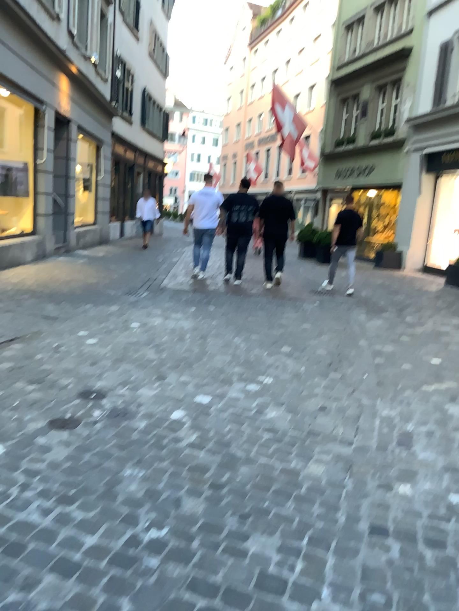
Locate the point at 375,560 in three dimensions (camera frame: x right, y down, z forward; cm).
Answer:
(54, 96, 187)

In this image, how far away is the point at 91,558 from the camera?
1.73 m

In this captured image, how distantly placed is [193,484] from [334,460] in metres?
0.79

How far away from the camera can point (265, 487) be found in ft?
7.61

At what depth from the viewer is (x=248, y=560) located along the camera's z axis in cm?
179

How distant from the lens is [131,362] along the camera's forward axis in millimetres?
3924

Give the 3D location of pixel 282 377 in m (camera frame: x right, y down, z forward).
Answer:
(0.41, 0.61, 3.95)

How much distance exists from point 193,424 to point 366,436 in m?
1.00

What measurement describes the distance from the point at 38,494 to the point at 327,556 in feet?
3.83

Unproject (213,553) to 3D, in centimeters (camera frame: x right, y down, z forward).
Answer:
(-6, 91, 182)

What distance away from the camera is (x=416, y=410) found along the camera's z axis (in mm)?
3424

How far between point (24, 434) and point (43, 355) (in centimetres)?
141

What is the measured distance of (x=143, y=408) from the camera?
3.06m

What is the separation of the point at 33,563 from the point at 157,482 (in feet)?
2.18

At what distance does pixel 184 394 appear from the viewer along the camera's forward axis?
3.38m

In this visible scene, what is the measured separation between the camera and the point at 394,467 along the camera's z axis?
8.55 feet

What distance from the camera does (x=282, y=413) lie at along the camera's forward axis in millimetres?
3221
